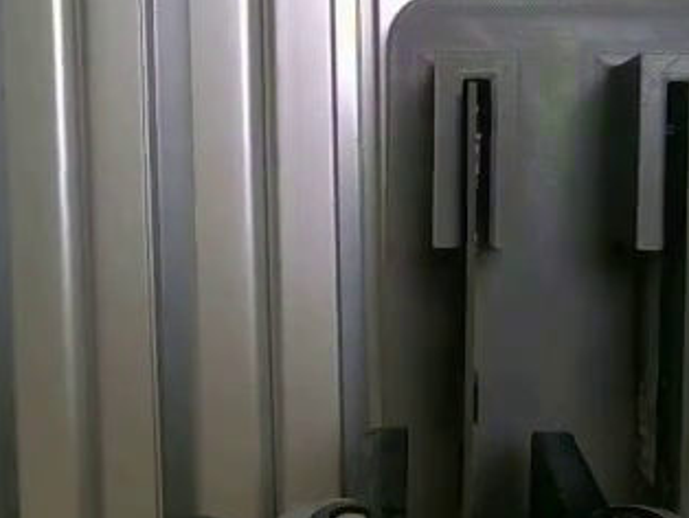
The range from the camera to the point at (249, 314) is 18.7 centimeters.
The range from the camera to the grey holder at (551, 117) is 17.1 centimeters.
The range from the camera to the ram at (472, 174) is 15.1 centimeters.
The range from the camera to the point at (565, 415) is 17.6 centimeters.
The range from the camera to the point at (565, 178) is 17.2 centimeters.
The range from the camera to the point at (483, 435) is 17.8 centimeters.
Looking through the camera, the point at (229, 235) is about 18.6 centimeters away.
